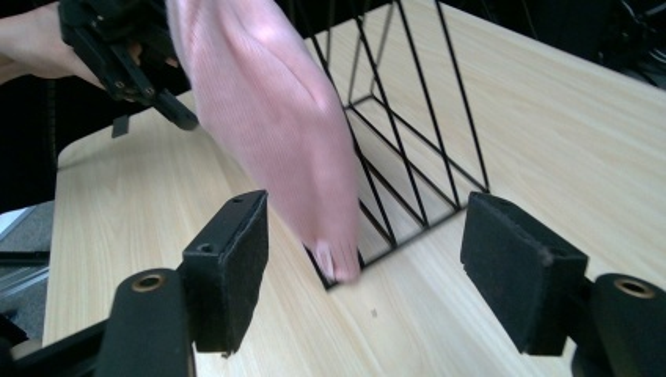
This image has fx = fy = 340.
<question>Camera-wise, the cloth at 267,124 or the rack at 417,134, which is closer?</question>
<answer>The closer one is the cloth.</answer>
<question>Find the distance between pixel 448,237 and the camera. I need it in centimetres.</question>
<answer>About 27.3 centimetres.</answer>
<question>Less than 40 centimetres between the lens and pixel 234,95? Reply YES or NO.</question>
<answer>YES.</answer>
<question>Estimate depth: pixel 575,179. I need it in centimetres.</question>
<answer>28.7 centimetres, roughly.</answer>
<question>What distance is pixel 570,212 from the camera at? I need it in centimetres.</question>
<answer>Pixel 570,212 sits about 26.9 centimetres away.</answer>
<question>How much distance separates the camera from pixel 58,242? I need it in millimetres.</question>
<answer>It's about 353 millimetres away.</answer>
